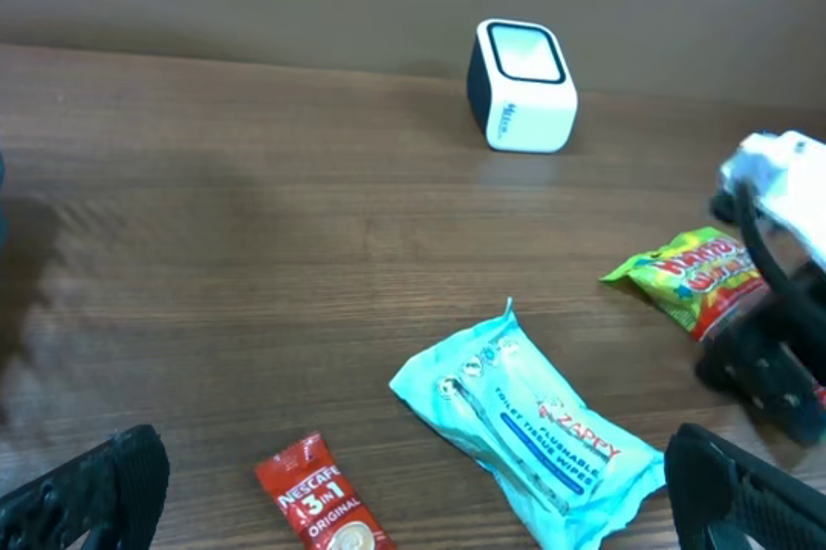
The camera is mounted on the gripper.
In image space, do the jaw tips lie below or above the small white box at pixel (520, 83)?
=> below
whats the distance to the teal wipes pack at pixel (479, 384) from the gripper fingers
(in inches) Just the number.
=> 6.3
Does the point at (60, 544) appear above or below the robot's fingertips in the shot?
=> below
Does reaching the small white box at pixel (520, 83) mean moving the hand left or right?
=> right
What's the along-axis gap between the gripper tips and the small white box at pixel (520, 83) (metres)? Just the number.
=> 0.426
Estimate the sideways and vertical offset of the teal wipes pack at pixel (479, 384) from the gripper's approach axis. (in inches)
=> right by 1.2, then down by 3.4
